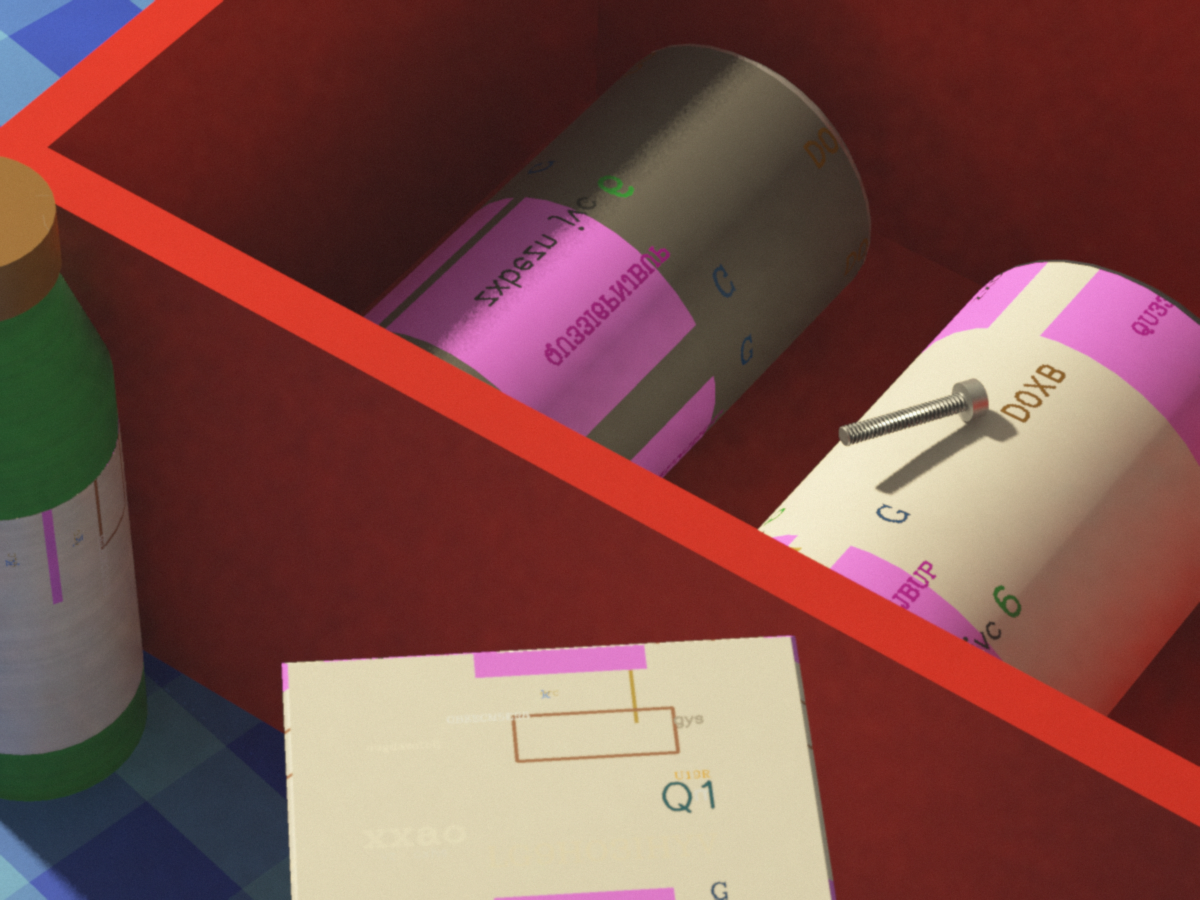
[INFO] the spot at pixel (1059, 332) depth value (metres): 0.769
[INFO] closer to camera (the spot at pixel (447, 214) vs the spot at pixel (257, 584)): spot at pixel (257, 584)
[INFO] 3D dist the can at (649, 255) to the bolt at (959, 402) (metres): 0.081
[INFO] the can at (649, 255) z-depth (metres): 0.797
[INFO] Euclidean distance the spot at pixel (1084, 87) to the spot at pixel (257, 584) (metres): 0.204
